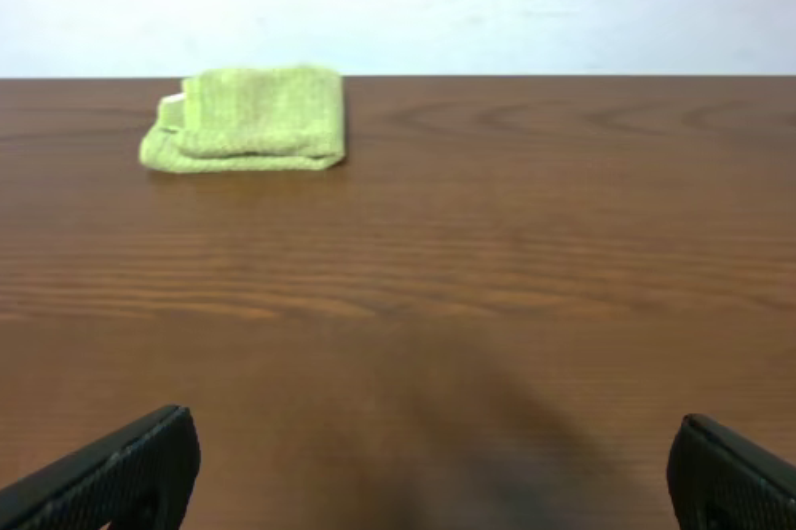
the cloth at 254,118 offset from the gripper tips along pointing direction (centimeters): 38.3
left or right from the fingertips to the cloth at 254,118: left
